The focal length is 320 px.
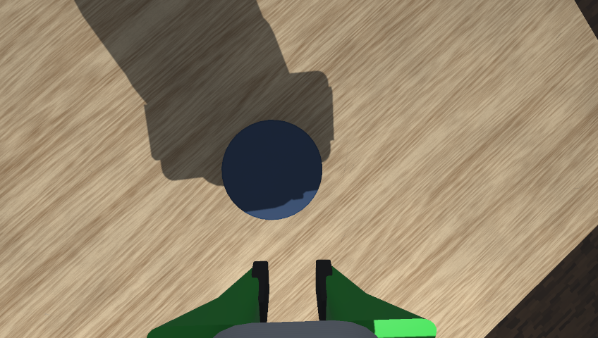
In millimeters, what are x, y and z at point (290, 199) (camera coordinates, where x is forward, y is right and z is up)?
(180, -5, -17)

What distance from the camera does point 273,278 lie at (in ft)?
0.671

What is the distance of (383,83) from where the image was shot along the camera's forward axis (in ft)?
0.667

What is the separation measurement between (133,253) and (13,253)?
0.063 meters

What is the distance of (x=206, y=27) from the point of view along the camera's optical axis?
0.183 m

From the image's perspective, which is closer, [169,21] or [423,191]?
[169,21]

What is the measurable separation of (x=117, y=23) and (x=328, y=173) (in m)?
0.148

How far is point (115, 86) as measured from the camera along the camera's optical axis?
178 mm

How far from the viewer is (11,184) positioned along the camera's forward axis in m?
0.174

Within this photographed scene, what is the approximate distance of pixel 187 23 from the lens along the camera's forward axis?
7.11 inches

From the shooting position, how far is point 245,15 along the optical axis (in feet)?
0.608

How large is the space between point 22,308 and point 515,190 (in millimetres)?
323

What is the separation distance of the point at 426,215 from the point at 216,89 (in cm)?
16.1

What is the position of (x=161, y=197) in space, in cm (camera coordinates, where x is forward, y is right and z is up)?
(18.8, -8.2, -1.7)

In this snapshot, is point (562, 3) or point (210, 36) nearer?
point (210, 36)

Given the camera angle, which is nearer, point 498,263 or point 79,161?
point 79,161

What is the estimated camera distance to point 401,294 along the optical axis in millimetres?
221

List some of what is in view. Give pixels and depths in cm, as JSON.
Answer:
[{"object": "cylinder", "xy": [271, 170], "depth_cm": 17.7}]
